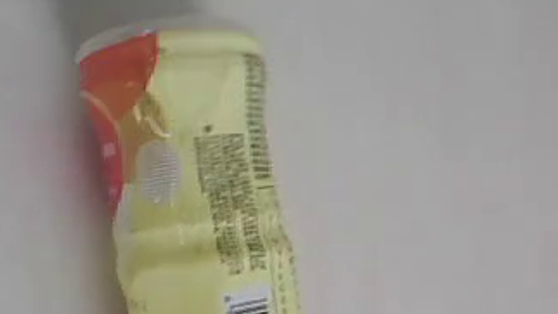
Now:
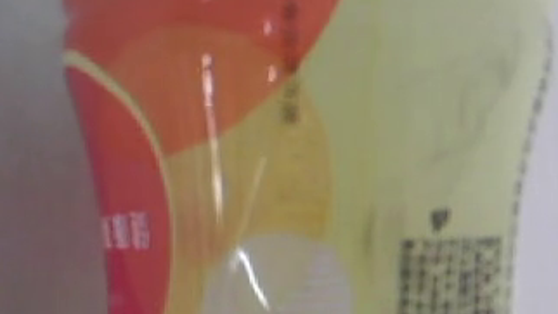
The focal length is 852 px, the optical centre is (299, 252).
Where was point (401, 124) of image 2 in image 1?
[185, 99]
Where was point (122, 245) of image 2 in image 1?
[108, 154]
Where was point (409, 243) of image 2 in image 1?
[197, 138]
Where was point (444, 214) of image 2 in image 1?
[210, 127]
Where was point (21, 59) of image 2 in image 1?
[66, 96]
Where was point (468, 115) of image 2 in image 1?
[211, 92]
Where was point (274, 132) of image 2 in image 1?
[145, 108]
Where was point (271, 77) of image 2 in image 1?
[141, 90]
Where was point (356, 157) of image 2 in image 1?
[172, 111]
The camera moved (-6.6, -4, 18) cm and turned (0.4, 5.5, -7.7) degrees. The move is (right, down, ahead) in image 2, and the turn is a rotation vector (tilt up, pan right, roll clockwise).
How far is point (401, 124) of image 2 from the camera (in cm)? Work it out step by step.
In image 1: (185, 99)
Lens distortion: small
Without the rotation = (185, 99) rotated by (-0.4, -5.5, 7.7) degrees = (123, 83)
Disparity in x = 123 − 401 = -278 px
Pixels from centre = 123 − 299 = -176 px
Depth = (focal length × move right − pixels from centre × move ahead) ÷ disparity = (852 × (-6.6) − (-176) × 18) ÷ (-278) = (-5623.2 − (-3168)) ÷ (-278) = -2455.2 ÷ (-278) = 8.8 cm
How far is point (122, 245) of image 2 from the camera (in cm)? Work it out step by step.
In image 1: (108, 154)
Lens distortion: small
Without the rotation = (108, 154) rotated by (-0.4, -5.5, 7.7) degrees = (35, 127)
Disparity in y = 127 − 245 = -118 px
Pixels from centre = 127 − 252 = -125 px
Depth = (focal length × move down − pixels from centre × move ahead) ÷ disparity = (852 × (-4) − (-125) × 18) ÷ (-118) = (-3408 − (-2250)) ÷ (-118) = -1158 ÷ (-118) = 9.8 cm
